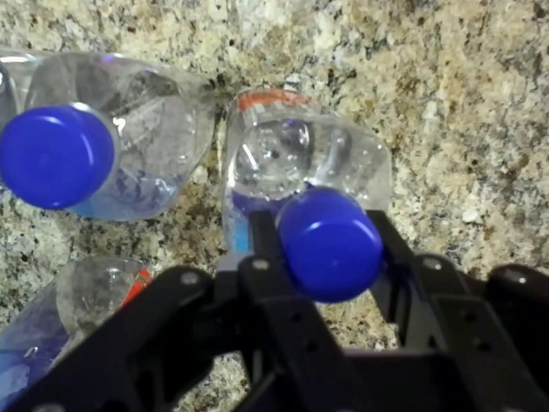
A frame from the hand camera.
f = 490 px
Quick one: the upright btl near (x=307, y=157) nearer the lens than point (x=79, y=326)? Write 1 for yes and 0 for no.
1
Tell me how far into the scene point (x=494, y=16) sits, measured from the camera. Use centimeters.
30.0 cm
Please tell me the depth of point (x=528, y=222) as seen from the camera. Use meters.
0.333 m
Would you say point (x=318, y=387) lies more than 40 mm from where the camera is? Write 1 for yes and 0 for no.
1
